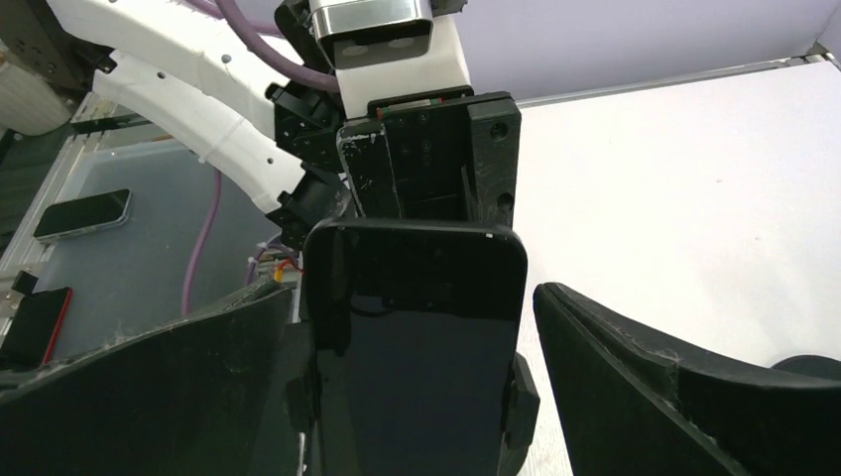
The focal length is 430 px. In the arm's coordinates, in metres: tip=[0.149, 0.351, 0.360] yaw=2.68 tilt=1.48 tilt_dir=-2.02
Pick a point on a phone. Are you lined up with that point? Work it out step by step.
Phone: pixel (417, 397)
Spot straight below the gripper: (410, 288)
Offset right in the picture ≈ 0.002 m
Offset up in the picture ≈ -0.035 m
Picture right, in the arm's axes = (cos(yaw), sin(yaw)) = (cos(2.68), sin(2.68)) = (-0.895, 0.445)
Picture up, in the arm's axes = (-sin(yaw), cos(yaw)) = (-0.445, -0.895)
Move = offset right * picture right + offset up * picture up = 0.002 * (-0.895, 0.445) + (-0.035) * (-0.445, -0.895) = (0.014, 0.032) m
Goal = tip + move = (0.149, 0.351) + (0.014, 0.032) = (0.163, 0.383) m
Distance to move = sqrt(0.014^2 + 0.032^2) = 0.035 m
Lined up (within 0.02 m)? 0.035 >= 0.02, so no
